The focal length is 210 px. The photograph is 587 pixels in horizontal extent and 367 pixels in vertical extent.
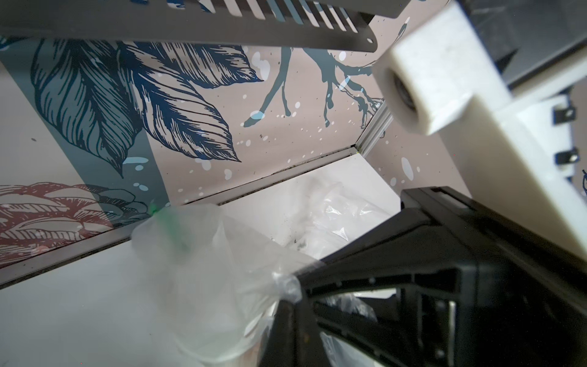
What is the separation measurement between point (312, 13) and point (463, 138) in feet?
0.372

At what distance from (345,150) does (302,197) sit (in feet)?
0.854

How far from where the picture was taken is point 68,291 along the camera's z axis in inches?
10.65

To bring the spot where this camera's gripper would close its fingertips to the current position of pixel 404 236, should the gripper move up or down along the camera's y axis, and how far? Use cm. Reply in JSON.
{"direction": "up", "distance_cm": 2.7}

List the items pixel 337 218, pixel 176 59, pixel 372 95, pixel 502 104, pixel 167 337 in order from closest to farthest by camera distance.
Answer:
1. pixel 502 104
2. pixel 176 59
3. pixel 167 337
4. pixel 337 218
5. pixel 372 95

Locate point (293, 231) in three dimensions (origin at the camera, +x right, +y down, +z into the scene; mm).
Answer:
(3, 98, 418)

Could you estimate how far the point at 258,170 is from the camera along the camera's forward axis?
47.9 cm

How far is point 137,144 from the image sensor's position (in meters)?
0.280

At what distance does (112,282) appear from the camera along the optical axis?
28.9cm

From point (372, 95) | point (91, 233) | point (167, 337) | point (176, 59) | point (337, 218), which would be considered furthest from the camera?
point (372, 95)

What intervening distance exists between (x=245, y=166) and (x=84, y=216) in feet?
0.862

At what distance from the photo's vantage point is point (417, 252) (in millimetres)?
80

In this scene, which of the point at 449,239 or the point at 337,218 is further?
the point at 337,218

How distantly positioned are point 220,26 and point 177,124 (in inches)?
9.31

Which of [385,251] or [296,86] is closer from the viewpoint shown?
[385,251]

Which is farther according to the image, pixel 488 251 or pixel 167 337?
pixel 167 337

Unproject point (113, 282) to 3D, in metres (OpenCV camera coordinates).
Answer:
(-0.251, 0.135, 0.289)

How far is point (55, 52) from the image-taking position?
0.595ft

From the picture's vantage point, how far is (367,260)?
0.089 m

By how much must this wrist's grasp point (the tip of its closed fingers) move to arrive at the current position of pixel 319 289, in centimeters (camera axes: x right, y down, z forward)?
(1.3, -0.1, 0.3)

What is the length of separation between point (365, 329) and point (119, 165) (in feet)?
1.124

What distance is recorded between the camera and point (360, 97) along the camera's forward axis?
503 millimetres

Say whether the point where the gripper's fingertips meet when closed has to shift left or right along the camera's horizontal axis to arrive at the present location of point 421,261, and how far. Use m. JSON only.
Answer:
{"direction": "right", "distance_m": 0.047}

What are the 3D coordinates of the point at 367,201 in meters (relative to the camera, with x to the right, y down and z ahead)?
(0.194, 0.052, 0.528)

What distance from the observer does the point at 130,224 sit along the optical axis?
35.8 cm

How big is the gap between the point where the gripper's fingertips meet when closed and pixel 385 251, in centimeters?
4.6
